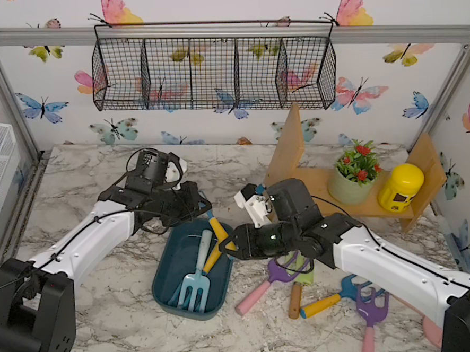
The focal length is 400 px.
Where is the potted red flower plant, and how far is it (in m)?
(360, 155), 0.901 m
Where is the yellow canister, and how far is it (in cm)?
(405, 181), 92.1 cm
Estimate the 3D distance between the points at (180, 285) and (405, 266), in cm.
53.9
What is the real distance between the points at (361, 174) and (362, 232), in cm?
35.9
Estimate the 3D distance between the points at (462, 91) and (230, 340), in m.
0.88
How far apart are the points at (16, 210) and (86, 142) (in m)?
0.29
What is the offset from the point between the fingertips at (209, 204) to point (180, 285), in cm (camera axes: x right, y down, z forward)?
-6.7, 19.2, 5.9
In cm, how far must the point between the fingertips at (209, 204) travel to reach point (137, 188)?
21.7
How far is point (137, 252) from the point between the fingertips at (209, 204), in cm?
25.7
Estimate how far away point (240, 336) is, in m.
0.89
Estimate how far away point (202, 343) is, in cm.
87.3
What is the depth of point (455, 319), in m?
0.44
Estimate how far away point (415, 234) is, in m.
1.05
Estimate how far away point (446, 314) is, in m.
0.45
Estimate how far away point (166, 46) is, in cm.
95.4
